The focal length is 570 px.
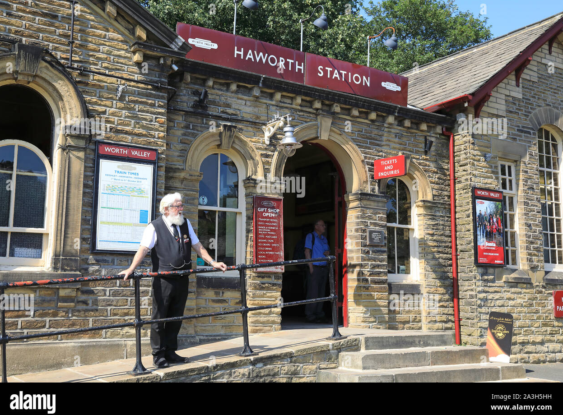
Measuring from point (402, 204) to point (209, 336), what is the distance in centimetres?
486

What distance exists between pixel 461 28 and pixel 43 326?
24.0 meters

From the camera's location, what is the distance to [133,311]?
727 cm

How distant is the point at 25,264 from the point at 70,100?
6.94ft

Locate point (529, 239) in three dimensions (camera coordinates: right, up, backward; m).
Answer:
(5.15, -0.66, -11.85)

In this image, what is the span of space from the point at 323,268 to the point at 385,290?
3.86ft

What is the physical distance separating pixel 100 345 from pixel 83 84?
3.32 metres

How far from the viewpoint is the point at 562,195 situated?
12835mm

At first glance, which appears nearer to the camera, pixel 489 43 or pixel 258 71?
pixel 258 71

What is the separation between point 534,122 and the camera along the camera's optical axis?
12.4 meters

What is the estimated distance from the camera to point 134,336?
7.22 m

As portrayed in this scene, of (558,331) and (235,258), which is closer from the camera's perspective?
(235,258)

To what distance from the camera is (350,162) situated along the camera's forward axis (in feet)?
34.1

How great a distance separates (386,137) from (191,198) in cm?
423

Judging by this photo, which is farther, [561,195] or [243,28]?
[243,28]

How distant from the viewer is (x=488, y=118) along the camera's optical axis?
11681 millimetres

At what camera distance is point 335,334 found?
7250 millimetres

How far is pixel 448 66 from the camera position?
567 inches

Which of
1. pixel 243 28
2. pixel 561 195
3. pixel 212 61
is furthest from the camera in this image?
pixel 243 28

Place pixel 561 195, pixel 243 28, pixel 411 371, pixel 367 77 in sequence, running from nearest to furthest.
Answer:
1. pixel 411 371
2. pixel 367 77
3. pixel 561 195
4. pixel 243 28

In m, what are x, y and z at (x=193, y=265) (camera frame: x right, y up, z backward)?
(-1.34, -0.88, -8.70)

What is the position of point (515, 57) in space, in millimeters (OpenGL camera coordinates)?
(4819, 3078, -11734)

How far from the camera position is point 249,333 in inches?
346
